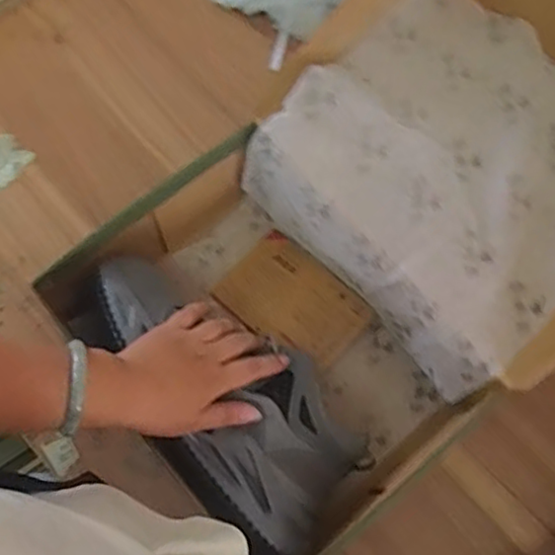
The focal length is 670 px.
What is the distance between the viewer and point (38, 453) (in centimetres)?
63.3

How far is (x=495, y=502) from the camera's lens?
63.4 cm

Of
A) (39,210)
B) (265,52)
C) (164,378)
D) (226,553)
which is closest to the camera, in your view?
(226,553)

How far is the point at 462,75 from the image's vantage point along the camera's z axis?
63.6cm

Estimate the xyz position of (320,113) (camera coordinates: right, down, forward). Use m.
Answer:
(0.036, -0.140, 0.578)

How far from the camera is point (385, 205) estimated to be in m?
0.58

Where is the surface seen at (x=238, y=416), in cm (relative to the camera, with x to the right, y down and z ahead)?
(-3.2, 11.2, 53.7)

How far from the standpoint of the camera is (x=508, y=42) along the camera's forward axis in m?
0.63

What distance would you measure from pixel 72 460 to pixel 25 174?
31.5 cm

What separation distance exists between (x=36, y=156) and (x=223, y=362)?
1.201 ft

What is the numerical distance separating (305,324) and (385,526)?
0.777ft

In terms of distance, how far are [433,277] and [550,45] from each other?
24.2cm

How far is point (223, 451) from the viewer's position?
21.30 inches

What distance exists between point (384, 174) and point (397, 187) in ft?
0.05

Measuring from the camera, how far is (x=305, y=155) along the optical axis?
582 millimetres

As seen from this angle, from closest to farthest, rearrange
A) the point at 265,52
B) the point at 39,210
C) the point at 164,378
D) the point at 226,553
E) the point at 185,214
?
the point at 226,553 → the point at 164,378 → the point at 185,214 → the point at 39,210 → the point at 265,52

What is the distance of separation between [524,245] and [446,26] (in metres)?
0.23

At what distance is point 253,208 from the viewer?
714 millimetres

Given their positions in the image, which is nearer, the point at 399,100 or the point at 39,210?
the point at 399,100

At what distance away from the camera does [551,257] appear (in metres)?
0.57

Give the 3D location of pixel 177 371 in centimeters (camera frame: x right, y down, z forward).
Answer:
(-7.8, 7.4, 51.8)

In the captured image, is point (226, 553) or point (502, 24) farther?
point (502, 24)

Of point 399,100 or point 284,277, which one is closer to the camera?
point 399,100
